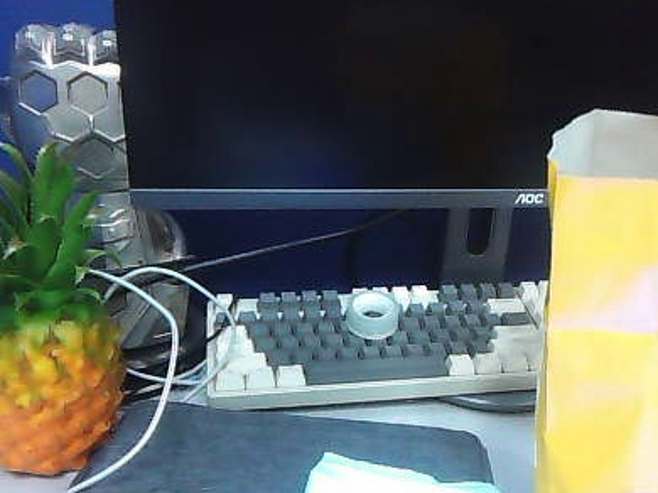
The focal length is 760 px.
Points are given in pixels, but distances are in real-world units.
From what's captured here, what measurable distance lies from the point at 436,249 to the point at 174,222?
263 mm

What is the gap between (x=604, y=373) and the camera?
0.344m

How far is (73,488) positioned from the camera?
0.499m

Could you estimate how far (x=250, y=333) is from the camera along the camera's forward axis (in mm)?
671

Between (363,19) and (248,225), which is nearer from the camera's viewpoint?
(363,19)

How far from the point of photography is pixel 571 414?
1.166 ft

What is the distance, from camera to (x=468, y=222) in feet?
2.398

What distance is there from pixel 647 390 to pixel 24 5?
56.9 centimetres

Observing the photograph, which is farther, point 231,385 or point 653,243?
point 231,385

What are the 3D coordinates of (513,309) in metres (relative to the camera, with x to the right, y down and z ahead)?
(0.173, 0.059, 0.706)

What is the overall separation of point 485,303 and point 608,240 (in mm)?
394

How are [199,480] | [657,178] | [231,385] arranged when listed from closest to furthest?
[657,178], [199,480], [231,385]

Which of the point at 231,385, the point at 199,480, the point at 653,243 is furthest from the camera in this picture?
the point at 231,385

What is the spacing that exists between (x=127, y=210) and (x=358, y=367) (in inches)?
8.67

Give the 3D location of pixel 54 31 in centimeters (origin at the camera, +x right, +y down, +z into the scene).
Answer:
(-20.0, -15.7, 59.9)

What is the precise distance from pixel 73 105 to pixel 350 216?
26.6cm

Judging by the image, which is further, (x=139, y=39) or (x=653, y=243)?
(x=139, y=39)

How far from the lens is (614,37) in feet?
1.897

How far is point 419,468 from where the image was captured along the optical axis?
529 millimetres

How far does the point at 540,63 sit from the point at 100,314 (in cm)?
37.0

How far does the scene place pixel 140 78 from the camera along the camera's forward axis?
546 mm

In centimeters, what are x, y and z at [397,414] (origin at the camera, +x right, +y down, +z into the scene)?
(5.6, 13.9, 62.4)

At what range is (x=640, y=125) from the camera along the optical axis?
1.413 feet
